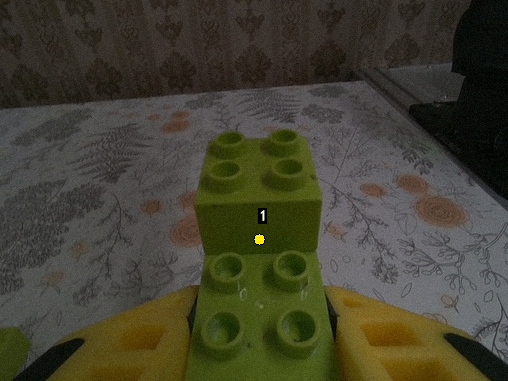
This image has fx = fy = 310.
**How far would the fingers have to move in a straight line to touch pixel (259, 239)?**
It measures 2.5 centimetres.

